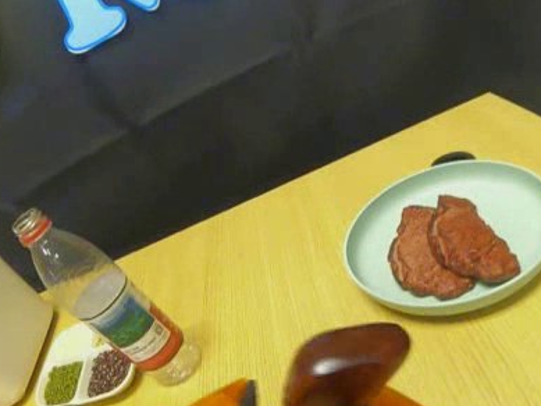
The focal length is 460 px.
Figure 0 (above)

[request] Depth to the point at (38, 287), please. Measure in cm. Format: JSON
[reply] {"value_cm": 87.7}
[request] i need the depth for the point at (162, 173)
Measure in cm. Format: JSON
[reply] {"value_cm": 78.2}
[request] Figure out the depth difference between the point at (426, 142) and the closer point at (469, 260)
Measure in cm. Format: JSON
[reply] {"value_cm": 24.0}
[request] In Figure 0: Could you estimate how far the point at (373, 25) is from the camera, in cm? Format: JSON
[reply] {"value_cm": 67.6}
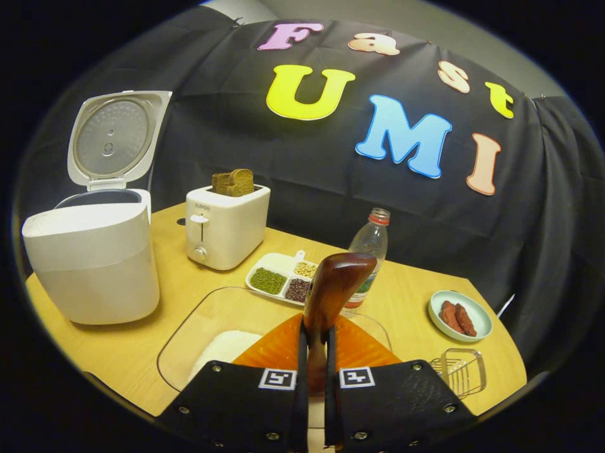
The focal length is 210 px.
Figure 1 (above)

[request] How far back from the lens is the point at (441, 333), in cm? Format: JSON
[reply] {"value_cm": 29.8}
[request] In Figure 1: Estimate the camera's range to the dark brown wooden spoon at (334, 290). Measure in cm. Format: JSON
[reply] {"value_cm": 9.1}
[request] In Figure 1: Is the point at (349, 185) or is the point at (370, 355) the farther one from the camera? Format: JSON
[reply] {"value": "point at (349, 185)"}
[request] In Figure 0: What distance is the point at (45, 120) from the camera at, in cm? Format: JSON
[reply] {"value_cm": 73.2}
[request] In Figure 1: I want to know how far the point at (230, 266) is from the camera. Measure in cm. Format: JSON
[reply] {"value_cm": 41.2}
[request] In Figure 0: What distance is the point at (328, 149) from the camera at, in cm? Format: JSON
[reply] {"value_cm": 76.9}
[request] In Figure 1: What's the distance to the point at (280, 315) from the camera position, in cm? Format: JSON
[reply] {"value_cm": 32.0}
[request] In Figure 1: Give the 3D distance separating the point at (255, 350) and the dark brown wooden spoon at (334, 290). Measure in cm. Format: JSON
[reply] {"value_cm": 5.7}
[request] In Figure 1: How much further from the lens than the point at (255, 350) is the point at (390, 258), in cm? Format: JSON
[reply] {"value_cm": 66.4}
